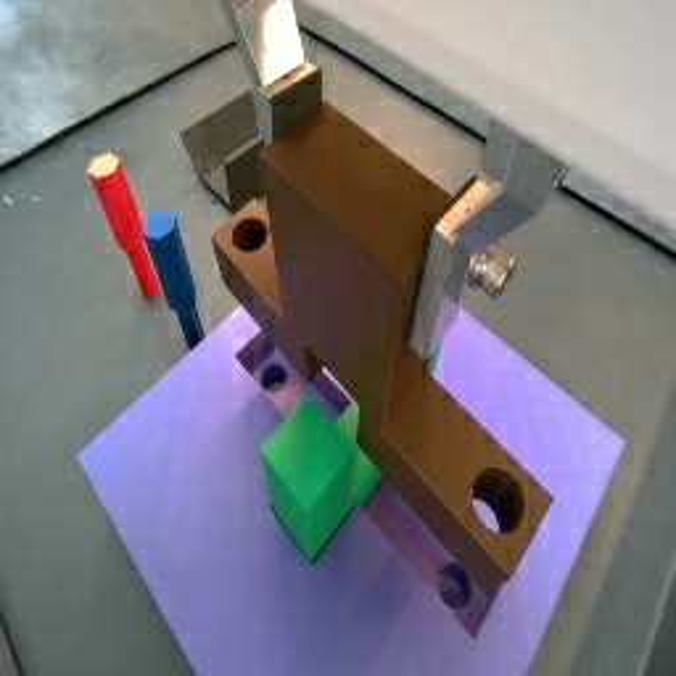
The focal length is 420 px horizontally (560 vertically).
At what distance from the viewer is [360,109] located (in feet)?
1.692

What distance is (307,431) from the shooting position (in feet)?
0.612

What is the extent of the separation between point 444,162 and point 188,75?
0.354 m

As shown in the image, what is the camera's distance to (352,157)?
0.144 metres

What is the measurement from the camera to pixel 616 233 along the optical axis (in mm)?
409

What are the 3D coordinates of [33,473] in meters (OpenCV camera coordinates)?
(-0.211, 0.071, 0.291)

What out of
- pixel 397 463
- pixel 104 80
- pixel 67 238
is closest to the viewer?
pixel 397 463

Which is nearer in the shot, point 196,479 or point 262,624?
point 262,624

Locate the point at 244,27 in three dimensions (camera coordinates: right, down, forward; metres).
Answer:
(-0.028, -0.076, 0.132)

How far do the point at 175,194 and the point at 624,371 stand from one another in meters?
0.439

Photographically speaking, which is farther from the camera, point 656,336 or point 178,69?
point 178,69

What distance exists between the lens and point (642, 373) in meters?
0.332

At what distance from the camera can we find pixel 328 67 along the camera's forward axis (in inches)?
22.31

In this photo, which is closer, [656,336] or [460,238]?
[460,238]

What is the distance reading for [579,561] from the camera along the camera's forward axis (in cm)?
26.4

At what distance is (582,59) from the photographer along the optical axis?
2.18 inches

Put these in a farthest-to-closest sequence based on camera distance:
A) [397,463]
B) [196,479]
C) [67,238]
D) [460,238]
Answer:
[67,238] > [196,479] > [397,463] > [460,238]

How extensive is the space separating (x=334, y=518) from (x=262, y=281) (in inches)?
3.90

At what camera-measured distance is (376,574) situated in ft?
0.689

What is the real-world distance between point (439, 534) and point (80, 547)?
0.757 ft

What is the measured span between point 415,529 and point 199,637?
125 mm

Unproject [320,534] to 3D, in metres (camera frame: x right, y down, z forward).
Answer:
(-0.004, 0.071, 0.201)

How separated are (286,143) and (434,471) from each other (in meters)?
0.114
